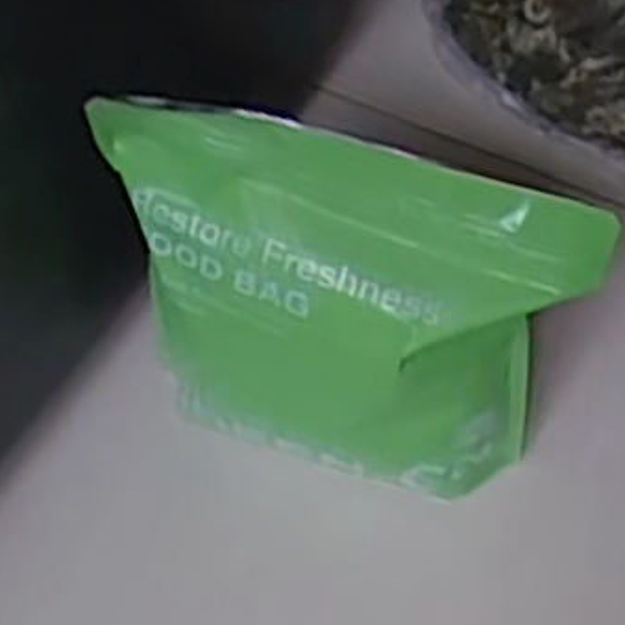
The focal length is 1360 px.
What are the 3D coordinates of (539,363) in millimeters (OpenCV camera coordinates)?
(119, 26, 709)

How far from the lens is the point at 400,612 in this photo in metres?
0.642

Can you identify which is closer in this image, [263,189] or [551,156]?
[263,189]

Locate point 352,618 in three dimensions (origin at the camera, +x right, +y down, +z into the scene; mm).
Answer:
(19, 142, 637)

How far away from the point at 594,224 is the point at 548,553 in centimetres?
19.3

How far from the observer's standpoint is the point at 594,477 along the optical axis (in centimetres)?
68.8

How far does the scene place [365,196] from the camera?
551mm

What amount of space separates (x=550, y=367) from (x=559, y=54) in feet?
0.740

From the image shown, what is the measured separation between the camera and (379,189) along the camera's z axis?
0.548m

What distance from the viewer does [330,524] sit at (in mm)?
672

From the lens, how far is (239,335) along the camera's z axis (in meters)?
0.598

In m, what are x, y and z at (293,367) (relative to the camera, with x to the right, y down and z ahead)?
(-0.008, 0.024, 0.593)

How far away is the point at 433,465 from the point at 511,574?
0.215 ft

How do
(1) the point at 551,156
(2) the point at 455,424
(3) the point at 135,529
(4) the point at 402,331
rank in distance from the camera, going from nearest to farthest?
(4) the point at 402,331 → (2) the point at 455,424 → (3) the point at 135,529 → (1) the point at 551,156

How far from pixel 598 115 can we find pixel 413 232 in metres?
0.306

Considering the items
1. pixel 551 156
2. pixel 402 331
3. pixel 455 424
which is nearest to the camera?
pixel 402 331

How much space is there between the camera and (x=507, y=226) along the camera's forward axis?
21.31 inches

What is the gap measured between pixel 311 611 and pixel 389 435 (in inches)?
3.76

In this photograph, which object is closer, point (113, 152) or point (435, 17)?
point (113, 152)

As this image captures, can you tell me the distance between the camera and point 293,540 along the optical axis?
66.3 cm

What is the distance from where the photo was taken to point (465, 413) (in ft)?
2.002

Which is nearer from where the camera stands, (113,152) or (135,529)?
(113,152)

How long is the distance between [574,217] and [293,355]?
0.135m
